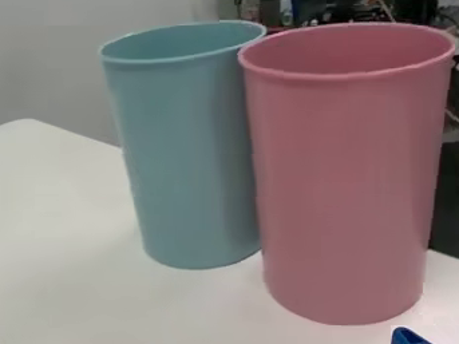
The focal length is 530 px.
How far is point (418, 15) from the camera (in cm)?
85.9
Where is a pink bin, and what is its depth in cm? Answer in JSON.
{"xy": [345, 147], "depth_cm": 36.9}
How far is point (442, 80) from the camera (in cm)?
36.0
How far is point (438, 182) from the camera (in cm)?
228.4
